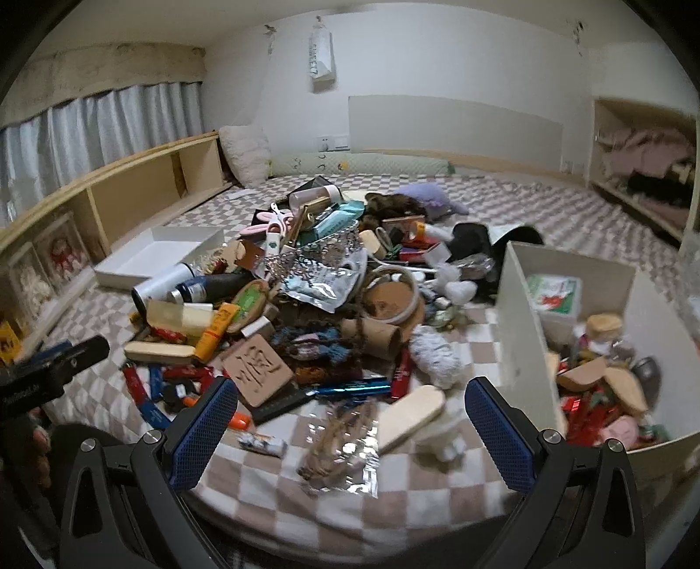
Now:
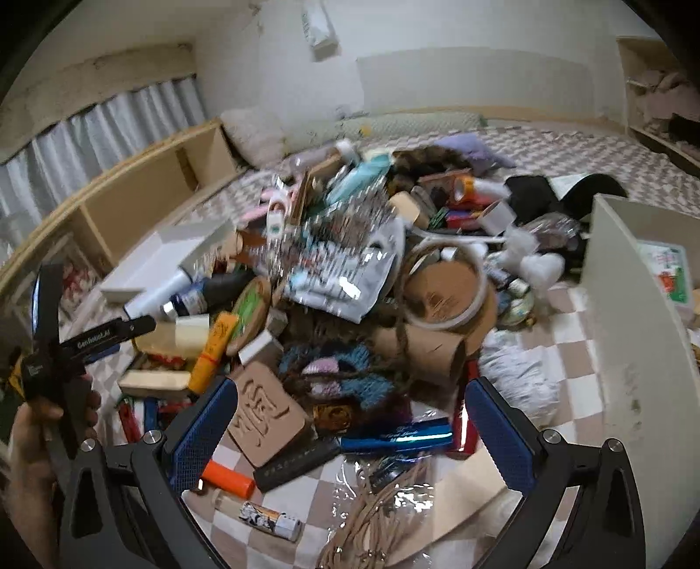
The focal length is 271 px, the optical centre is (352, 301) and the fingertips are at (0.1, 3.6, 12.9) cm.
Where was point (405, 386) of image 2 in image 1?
[359, 353]
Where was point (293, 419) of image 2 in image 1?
[283, 374]
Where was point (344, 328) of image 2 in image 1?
[321, 316]
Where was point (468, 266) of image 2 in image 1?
[407, 285]
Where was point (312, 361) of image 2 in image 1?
[299, 336]
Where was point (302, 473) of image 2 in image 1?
[287, 411]
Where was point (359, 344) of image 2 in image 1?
[331, 327]
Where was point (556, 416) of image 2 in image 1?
[462, 378]
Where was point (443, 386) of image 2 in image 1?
[384, 358]
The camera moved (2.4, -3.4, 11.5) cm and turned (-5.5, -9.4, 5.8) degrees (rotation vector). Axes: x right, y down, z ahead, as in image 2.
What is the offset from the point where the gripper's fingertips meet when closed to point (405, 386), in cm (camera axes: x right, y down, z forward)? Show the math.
Match in image 1: (359, 353)
Lens distortion: small
Without the rotation = (359, 353) rotated by (5.5, 9.4, -5.8) degrees = (408, 324)
Disparity in y = 324 - 386 = -62 px
Pixels from centre = 324 - 301 = 23 px
Depth = (focal length × move down - pixels from centre × move ahead) / disparity = (271 × (-3.4) - 23 × 11.5) / (-62) = (-921.4 - 264.5) / (-62) = -1185.9 / (-62) = 19.1 cm
Right of the camera ≈ 3.9 cm
Down from the camera ≈ 6.3 cm
Offset = (right, down, depth) - fingertips = (3.9, 6.3, 19.1) - (0.1, 3.6, 12.9) = (3.8, 2.7, 6.2) cm
If I closed now, would that point be between the fingertips? no
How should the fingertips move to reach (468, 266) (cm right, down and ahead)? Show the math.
Match in image 1: (407, 285)
Lens distortion: too large to triangulate
Depth by eye ≈ 22.7 cm
Right of the camera ≈ 10.4 cm
Down from the camera ≈ -3.1 cm
Offset = (right, down, depth) - fingertips = (10.4, -3.1, 22.7) - (0.1, 3.6, 12.9) = (10.3, -6.7, 9.8) cm
If I closed now, would that point be between the fingertips? no
